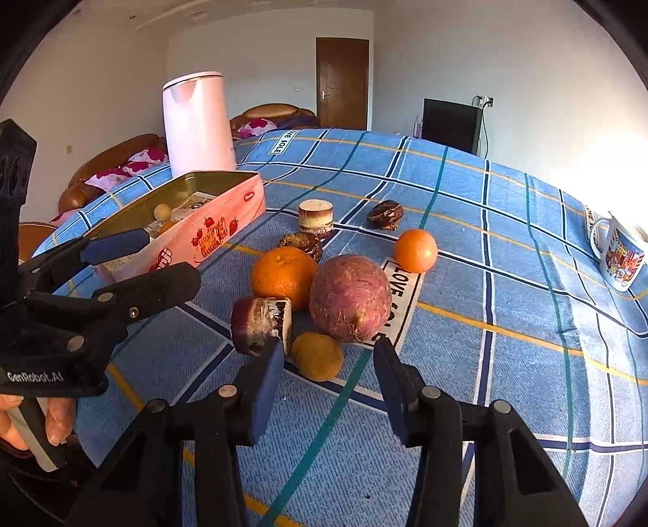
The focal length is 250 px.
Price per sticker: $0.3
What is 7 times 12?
84
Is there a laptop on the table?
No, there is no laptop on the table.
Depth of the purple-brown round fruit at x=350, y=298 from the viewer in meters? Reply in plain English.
0.121 metres.
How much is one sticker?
One sticker costs $0.3.
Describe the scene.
A black gripper reaches over a table where round orange, purple and brown produce-like items are gathered. A pink box, a tall pink container and a patterned mug are also on the table. Brown sofas, a door and a dark screen are in the room behind.
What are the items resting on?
A blue plaid tablecloth
